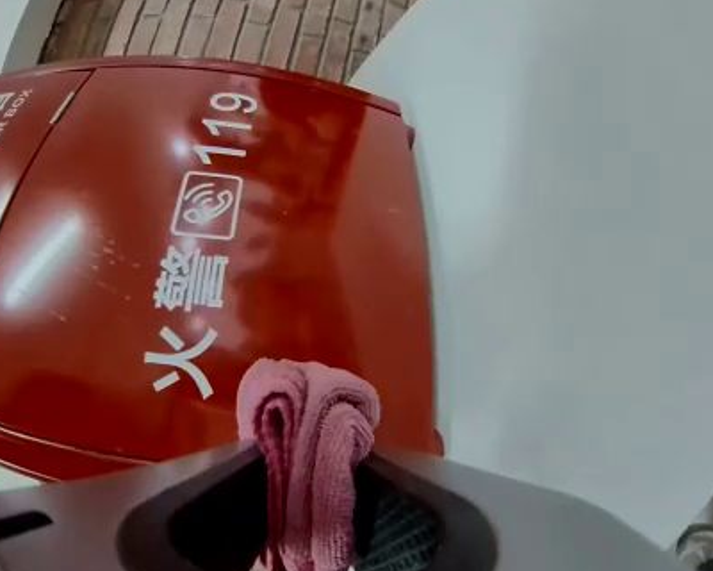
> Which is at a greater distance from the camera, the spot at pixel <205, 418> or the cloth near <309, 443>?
spot at pixel <205, 418>
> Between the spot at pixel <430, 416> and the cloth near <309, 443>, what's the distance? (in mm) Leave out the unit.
103
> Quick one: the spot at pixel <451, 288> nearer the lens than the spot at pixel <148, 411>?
no
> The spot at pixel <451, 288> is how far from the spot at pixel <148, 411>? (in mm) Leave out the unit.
204
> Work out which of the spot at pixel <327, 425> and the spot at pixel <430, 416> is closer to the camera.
spot at pixel <327, 425>
